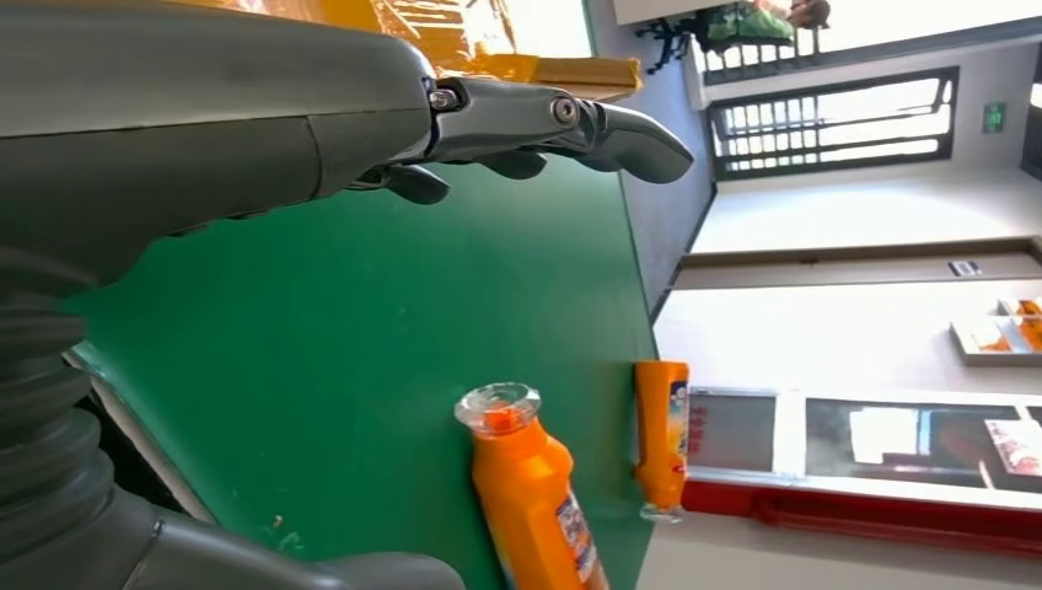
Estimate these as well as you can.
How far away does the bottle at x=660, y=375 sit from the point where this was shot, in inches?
26.2in
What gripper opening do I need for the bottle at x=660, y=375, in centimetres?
6.0cm
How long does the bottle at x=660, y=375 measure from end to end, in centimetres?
20.4cm
